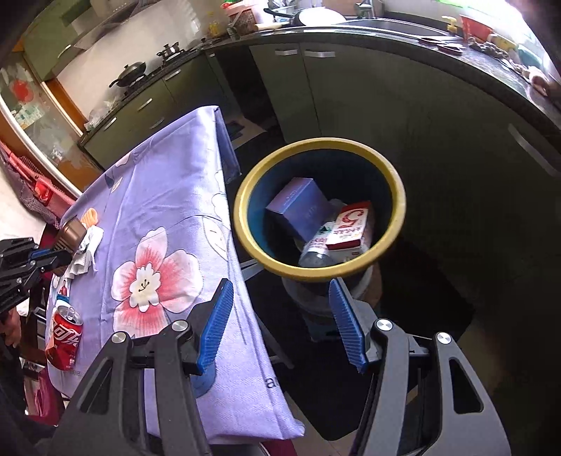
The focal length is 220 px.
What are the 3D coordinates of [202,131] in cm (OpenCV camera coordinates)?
(-13.9, -18.5, 35.6)

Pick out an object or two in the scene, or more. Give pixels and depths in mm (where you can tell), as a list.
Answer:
- red-and-white carton [351, 225]: 303 mm
- clear plastic bottle [316, 251]
- purple carton [302, 207]: 335 mm
- yellow-rimmed dark waste bin [393, 175]: 253 mm

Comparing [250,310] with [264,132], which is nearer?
[250,310]

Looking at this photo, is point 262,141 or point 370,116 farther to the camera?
point 262,141

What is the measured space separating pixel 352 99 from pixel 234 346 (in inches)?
26.33

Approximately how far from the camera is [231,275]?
227 millimetres

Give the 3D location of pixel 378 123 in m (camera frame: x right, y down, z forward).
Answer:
(0.287, -0.309, 0.520)

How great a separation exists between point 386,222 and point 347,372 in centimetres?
66.7

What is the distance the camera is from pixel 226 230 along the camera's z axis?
266 millimetres

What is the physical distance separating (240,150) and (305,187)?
1.312 meters

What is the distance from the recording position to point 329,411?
0.585m

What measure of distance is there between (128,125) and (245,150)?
104.8 cm

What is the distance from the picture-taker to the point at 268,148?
4.539 ft

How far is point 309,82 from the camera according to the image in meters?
0.644

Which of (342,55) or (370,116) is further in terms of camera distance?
(370,116)

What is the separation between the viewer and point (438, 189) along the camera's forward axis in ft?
1.522

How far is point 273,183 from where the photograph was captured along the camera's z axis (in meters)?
0.358

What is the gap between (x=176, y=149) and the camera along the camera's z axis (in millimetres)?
362
